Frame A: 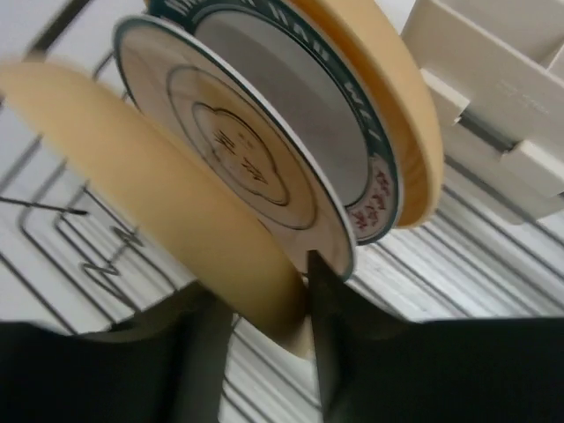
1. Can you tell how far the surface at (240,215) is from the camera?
Approximately 103 mm.
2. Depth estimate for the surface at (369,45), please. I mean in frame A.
Approximately 112 mm.
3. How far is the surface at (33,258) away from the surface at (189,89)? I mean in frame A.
Approximately 262 mm.
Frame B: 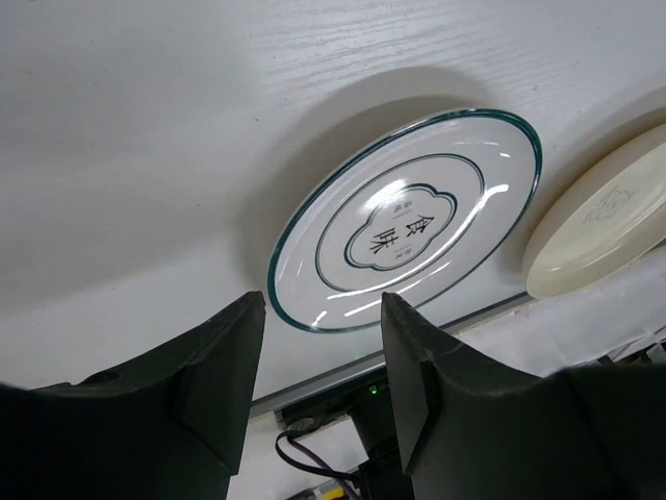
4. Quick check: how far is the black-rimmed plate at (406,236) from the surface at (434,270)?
Approximately 52 mm.
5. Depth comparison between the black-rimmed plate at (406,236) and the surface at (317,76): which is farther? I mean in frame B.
The black-rimmed plate at (406,236).
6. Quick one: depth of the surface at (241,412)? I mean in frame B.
Approximately 116 mm.
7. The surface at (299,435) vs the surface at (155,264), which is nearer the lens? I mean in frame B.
The surface at (155,264).
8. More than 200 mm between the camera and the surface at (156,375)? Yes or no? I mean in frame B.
No.
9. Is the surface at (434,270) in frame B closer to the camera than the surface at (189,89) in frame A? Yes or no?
No.
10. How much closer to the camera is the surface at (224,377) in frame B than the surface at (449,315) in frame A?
169 mm.
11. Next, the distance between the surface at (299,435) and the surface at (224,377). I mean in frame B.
Approximately 418 mm.
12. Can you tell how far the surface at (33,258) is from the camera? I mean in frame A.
Approximately 309 mm.
